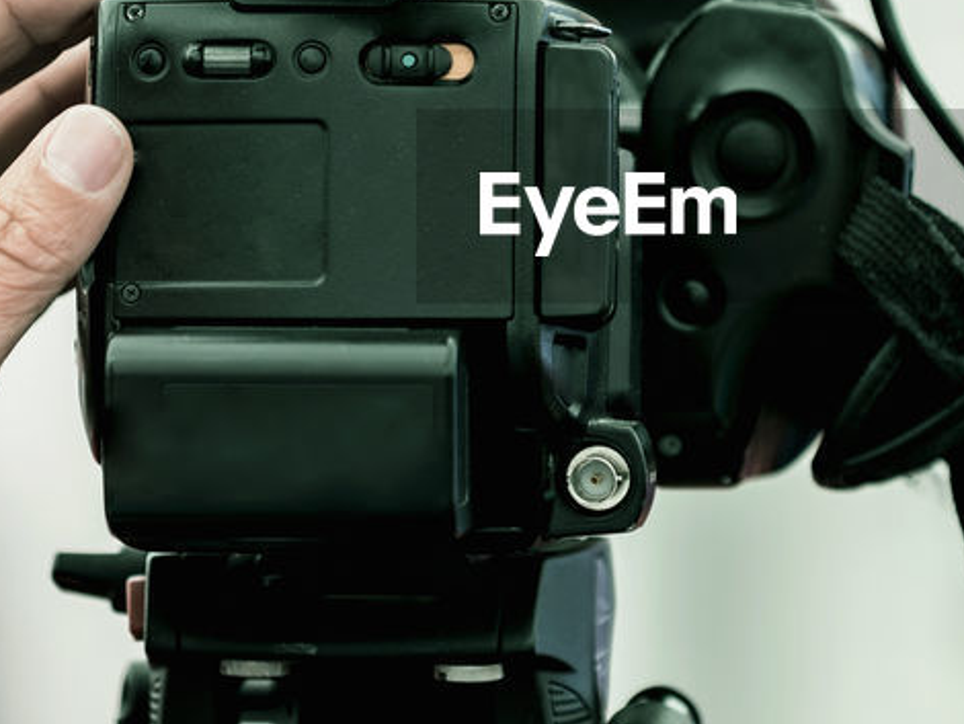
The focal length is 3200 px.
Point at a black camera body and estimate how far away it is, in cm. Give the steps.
Position in the image: (435, 323)
Edge pixels: (81, 339), (909, 173)
Apparent size = √((909 - 81)² + (339 - 173)²) = 844 px
True size ≈ 18.0 cm
Distance from the camera = focal length × true size / apparent size = 3200 × 18.0 / 844 = 68.2 cm
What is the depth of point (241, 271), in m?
0.685
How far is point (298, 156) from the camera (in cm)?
68.6
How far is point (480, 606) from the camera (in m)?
0.731
